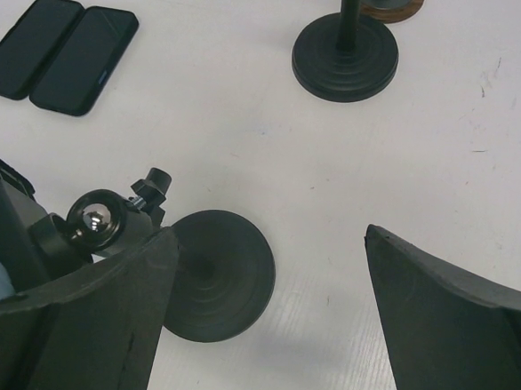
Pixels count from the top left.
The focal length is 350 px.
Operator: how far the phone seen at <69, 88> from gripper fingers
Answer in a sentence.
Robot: The phone seen at <69, 88> is located 35.7 cm from the end effector's fingertips.
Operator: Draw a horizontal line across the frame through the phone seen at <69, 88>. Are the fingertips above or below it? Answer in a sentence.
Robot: In the frame, the fingertips are below the phone seen at <69, 88>.
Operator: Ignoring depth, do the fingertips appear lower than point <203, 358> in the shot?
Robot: No.
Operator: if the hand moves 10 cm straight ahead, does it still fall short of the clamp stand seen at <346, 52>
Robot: Yes.
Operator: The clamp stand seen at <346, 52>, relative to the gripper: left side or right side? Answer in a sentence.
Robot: In this image, the clamp stand seen at <346, 52> sits on the gripper's right.
